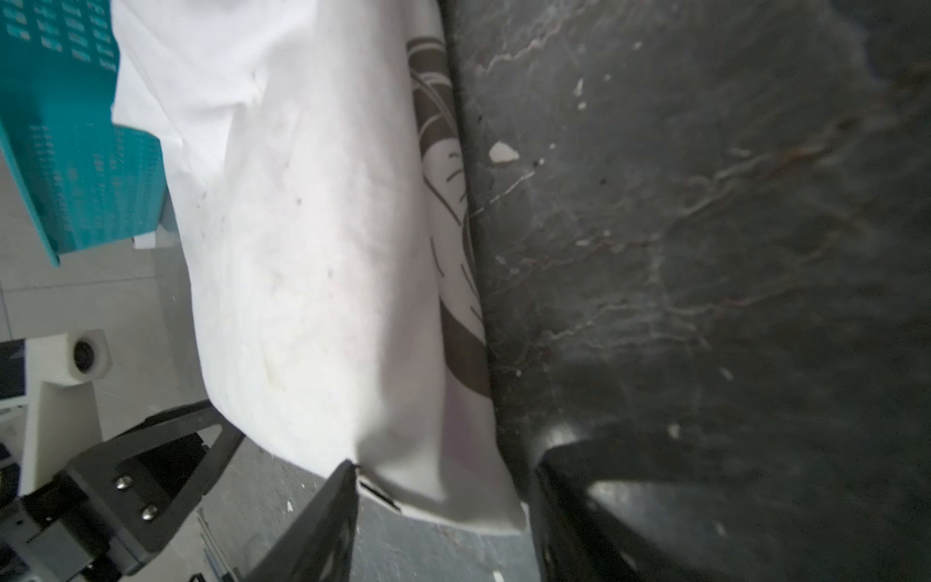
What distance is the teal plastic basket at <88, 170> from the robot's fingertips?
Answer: 0.39 metres.
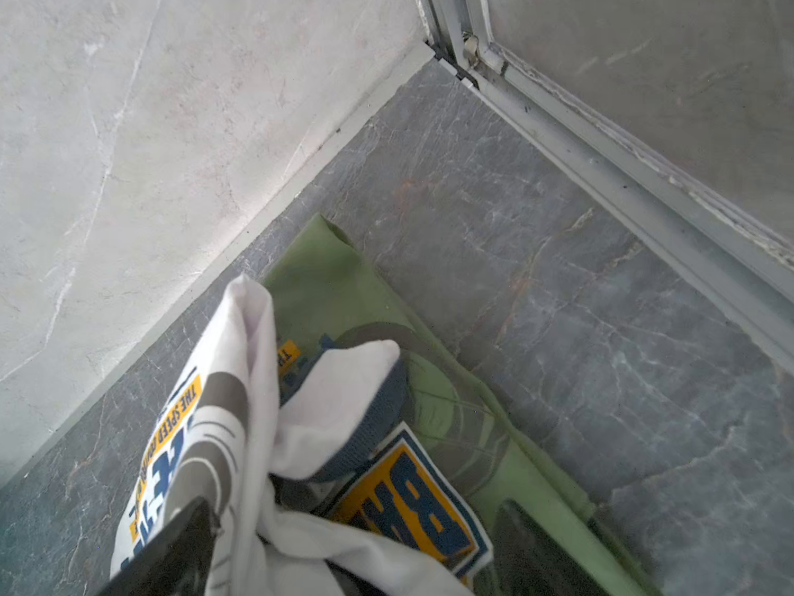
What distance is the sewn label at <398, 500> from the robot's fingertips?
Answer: 0.07 metres.
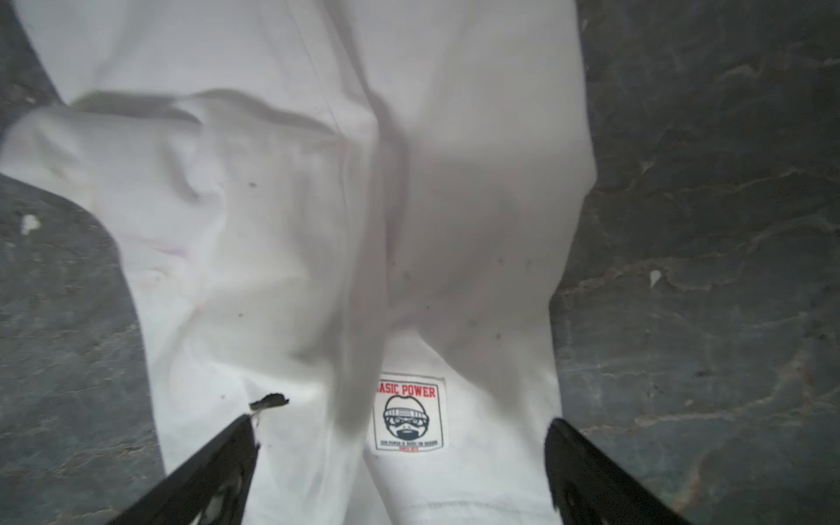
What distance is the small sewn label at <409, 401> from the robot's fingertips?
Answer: 0.06 metres.
